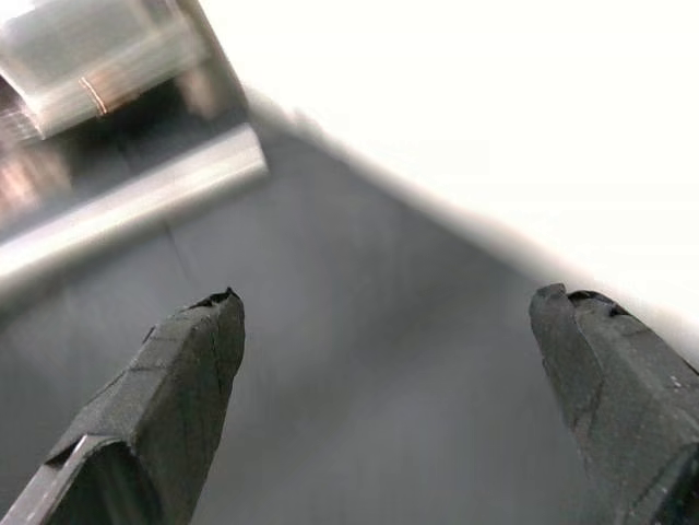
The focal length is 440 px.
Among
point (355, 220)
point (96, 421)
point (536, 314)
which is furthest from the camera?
point (355, 220)

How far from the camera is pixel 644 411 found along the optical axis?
0.213ft

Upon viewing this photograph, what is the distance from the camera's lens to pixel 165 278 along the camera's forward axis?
0.413 m

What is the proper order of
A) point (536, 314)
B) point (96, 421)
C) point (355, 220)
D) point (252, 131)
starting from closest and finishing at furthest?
1. point (96, 421)
2. point (536, 314)
3. point (355, 220)
4. point (252, 131)

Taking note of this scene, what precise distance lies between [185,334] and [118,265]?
1.427ft

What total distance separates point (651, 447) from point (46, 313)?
52.0 cm

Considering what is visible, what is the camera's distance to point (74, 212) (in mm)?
586

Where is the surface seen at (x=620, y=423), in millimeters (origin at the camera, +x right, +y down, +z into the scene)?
(44, 27, 71)

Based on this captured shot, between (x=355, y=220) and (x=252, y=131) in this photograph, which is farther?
(x=252, y=131)

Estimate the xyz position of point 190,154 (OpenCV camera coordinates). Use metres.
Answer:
(-0.206, -0.136, 0.578)

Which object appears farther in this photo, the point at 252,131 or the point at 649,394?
the point at 252,131

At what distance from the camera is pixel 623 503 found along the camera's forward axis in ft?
0.233

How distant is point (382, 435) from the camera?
23.6 cm

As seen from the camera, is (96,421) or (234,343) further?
(234,343)

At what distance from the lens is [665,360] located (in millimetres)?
69

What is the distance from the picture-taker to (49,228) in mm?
583

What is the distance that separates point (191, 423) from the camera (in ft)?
0.245

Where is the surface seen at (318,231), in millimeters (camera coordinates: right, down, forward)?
(-25, -23, 375)

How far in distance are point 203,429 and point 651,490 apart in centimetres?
7.2

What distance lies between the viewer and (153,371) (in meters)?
0.069

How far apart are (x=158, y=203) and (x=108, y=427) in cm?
50.0

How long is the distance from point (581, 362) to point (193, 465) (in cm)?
7.2
